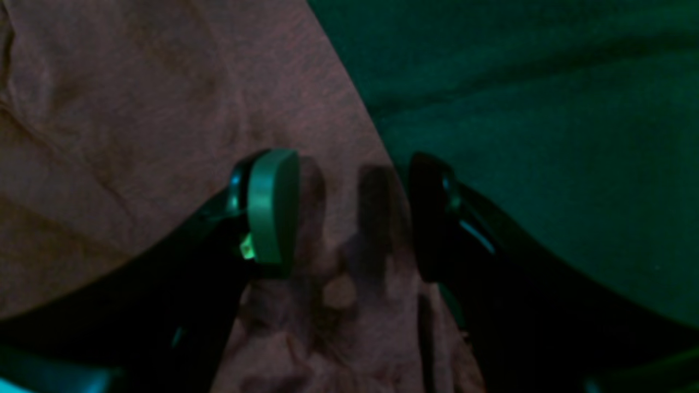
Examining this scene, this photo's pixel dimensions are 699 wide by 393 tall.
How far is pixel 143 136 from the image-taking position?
0.14 m

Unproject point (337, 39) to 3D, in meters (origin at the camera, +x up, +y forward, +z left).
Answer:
(0.069, 0.131, 0.006)

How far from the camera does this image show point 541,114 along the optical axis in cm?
13.7

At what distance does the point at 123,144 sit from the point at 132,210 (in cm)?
3.1

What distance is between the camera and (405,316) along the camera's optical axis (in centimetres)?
13.2

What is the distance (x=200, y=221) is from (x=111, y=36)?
114mm

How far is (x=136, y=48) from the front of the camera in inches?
5.12

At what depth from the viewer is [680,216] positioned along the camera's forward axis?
0.14 metres

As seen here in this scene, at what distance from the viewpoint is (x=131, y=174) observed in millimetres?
140

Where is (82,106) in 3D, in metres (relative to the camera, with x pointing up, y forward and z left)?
(0.041, 0.134, 0.121)

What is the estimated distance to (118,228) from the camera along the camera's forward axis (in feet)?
0.46

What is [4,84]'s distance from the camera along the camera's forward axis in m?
0.13

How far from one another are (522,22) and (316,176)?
0.11 m

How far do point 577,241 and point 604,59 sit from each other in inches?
3.36

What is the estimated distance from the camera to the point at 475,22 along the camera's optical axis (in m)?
0.13

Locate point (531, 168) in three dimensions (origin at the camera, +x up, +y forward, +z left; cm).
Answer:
(1.4, 14.2, -8.6)

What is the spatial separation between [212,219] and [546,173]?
14.6 centimetres

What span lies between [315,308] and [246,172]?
0.08 meters
